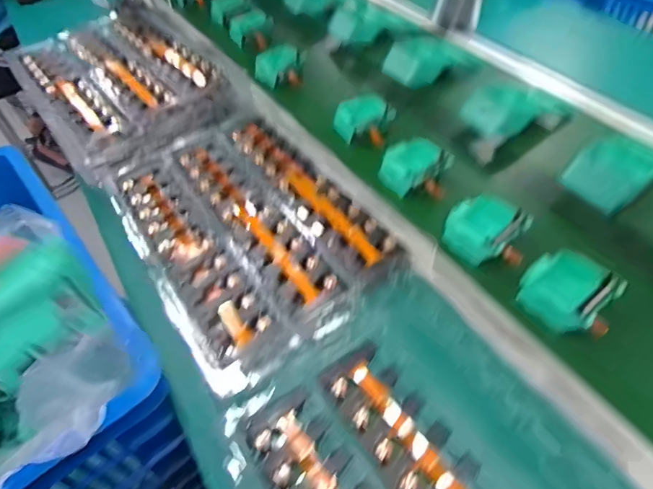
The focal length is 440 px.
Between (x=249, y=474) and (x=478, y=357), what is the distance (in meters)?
0.240

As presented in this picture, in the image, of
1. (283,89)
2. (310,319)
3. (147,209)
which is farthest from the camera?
(283,89)

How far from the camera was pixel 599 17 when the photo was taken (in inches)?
39.15

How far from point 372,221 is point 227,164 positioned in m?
0.227

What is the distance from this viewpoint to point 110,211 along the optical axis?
63.2cm

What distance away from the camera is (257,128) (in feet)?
2.152

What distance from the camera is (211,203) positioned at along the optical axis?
564 millimetres

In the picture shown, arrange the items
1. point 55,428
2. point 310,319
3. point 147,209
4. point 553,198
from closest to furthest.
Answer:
1. point 55,428
2. point 310,319
3. point 147,209
4. point 553,198

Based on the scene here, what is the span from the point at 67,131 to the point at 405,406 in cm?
57.5

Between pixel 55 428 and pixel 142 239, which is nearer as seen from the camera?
pixel 55 428

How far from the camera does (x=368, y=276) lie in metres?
0.479

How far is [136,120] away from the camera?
2.065 feet

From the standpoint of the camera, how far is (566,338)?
1.673 feet

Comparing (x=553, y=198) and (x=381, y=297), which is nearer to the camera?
(x=381, y=297)

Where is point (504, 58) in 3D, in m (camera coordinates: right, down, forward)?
(0.392, -0.409, 0.960)

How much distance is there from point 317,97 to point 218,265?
1.697 ft

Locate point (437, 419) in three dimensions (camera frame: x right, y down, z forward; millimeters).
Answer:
(100, 157, 394)

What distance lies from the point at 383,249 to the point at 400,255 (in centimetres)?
2.1

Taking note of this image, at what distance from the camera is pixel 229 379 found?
424mm

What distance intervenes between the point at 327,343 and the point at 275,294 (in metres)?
0.077

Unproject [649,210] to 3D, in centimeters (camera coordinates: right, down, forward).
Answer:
(42.9, -4.6, 58.0)

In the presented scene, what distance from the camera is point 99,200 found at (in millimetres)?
639

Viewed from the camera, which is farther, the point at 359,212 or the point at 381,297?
the point at 359,212
